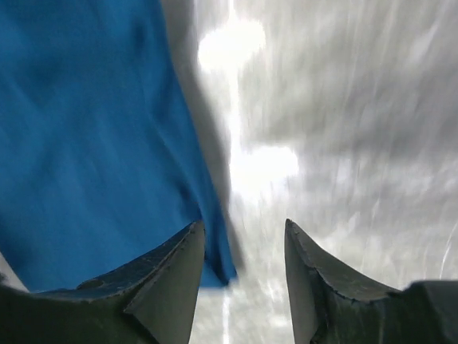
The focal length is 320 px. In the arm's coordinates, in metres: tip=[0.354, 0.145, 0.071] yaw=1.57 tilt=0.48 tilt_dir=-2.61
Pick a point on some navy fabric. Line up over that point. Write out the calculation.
Navy fabric: at (101, 175)
Where the gripper would land: (271, 176)
Error right in the picture ≈ -0.119 m
Error up in the picture ≈ -0.006 m
Picture right, in the arm's axes = (cos(yaw), sin(yaw)) = (cos(1.57), sin(1.57)) = (0.001, 1.000)
Picture up, in the arm's axes = (-sin(yaw), cos(yaw)) = (-1.000, 0.001)
Move = error right × picture right + error up × picture up = -0.119 × (0.001, 1.000) + (-0.006) × (-1.000, 0.001) = (0.006, -0.119) m
Target = tip + move = (0.354, 0.145) + (0.006, -0.119) = (0.360, 0.026) m
Length of the move = √(0.006² + (-0.119)²) = 0.119 m
Lined up before the move (within 0.02 m)? 0.119 ≥ 0.02, so no
